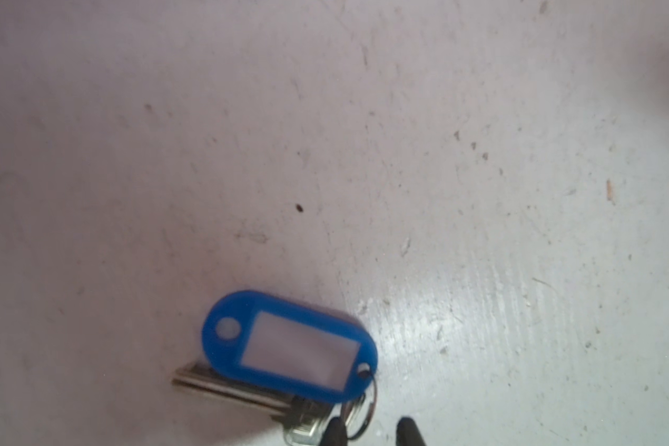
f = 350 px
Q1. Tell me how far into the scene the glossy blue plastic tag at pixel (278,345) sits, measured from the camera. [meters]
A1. Roughly 0.099 m from the viewpoint.

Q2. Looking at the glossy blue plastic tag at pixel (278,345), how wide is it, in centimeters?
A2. Probably around 2.4 cm.

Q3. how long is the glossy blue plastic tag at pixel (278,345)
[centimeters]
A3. It measures roughly 5.0 cm.

